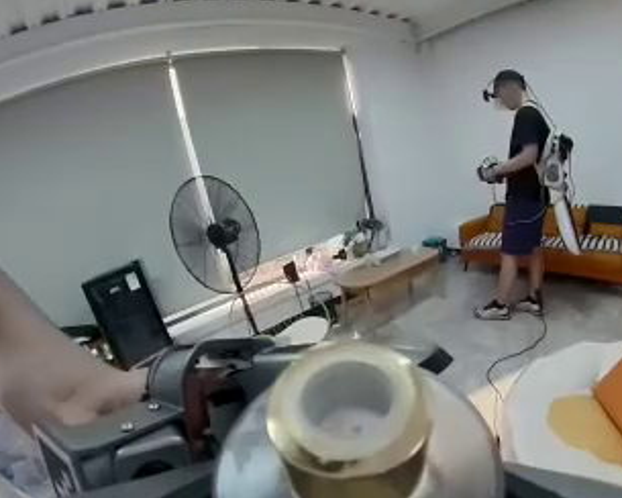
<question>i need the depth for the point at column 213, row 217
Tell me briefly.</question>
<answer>2.34 m.</answer>
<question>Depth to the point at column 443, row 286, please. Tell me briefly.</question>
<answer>The point at column 443, row 286 sits about 2.98 m away.</answer>
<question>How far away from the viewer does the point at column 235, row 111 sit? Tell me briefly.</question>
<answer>Its depth is about 2.85 m.</answer>
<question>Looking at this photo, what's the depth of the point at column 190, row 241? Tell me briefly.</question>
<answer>The camera is 2.32 m from the point at column 190, row 241.</answer>
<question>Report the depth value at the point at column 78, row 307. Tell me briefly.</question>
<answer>Maybe 2.29 m.</answer>
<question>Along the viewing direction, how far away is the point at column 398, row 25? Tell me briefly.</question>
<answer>Its depth is about 3.30 m.</answer>
